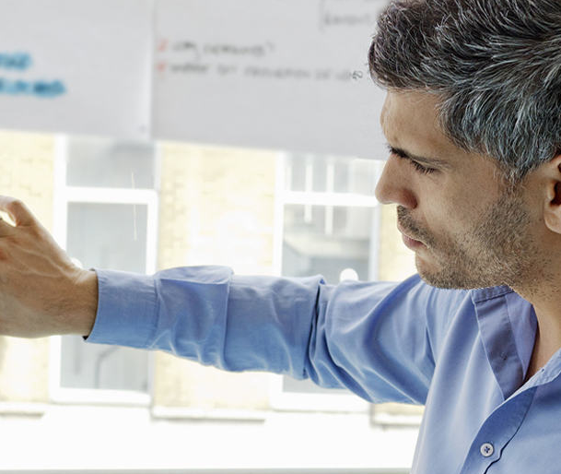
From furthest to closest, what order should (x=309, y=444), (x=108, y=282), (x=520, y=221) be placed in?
1. (x=309, y=444)
2. (x=108, y=282)
3. (x=520, y=221)

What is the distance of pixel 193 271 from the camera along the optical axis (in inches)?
46.5

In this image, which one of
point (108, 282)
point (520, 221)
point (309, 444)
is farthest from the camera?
point (309, 444)

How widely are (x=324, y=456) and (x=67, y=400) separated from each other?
0.34 meters

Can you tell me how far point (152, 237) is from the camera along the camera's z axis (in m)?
1.27

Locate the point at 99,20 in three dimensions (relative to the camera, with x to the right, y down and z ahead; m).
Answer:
(-0.20, -0.24, 1.16)

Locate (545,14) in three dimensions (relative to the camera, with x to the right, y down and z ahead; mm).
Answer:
(208, -175, 864)

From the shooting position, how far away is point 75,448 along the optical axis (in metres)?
1.24

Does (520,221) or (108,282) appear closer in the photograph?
(520,221)

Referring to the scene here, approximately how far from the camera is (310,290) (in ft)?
3.95

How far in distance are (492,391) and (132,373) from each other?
0.46 metres

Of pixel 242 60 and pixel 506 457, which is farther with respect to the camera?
pixel 242 60

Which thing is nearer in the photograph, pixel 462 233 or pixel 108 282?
pixel 462 233

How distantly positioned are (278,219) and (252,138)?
0.42 feet

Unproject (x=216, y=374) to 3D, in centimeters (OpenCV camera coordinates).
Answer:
(-8, 17, 130)

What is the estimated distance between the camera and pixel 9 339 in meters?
1.20

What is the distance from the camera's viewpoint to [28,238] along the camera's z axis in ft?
3.55

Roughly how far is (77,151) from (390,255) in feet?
1.41

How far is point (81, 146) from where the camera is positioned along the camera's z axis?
120 cm

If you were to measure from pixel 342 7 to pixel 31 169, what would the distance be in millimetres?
407

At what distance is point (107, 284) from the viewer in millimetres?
1118

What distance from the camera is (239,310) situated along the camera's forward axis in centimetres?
116

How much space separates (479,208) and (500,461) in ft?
0.76
